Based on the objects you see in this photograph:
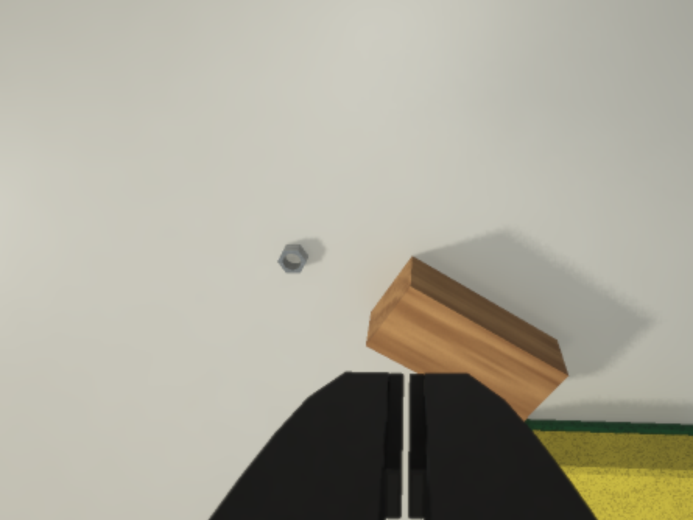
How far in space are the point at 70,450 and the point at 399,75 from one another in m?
0.234

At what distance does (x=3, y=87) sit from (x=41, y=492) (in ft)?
0.669

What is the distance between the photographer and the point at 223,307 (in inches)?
9.84

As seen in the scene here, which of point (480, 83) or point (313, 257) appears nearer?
point (480, 83)

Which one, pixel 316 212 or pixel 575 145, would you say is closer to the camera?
pixel 575 145

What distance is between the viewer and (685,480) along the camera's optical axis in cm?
22.8

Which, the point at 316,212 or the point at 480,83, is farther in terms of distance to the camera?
the point at 316,212

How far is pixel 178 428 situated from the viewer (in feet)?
0.936

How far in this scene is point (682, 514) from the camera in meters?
0.237

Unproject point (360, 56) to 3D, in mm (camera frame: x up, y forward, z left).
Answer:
(66, 197, -5)

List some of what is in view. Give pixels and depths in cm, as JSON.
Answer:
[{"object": "nut", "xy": [290, 265], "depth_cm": 23.4}, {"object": "block", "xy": [464, 337], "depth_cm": 21.6}, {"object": "sponge", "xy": [639, 477], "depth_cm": 23.0}]

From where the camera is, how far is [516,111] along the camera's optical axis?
0.198 m

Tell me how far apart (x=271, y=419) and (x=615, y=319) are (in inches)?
6.11

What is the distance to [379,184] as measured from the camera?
217 mm

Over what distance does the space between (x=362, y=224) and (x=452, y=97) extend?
5.7 centimetres

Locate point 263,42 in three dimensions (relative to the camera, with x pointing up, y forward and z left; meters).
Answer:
(0.070, 0.199, 0.026)

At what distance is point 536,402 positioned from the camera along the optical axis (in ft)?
0.743

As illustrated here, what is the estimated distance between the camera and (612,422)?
0.254 m
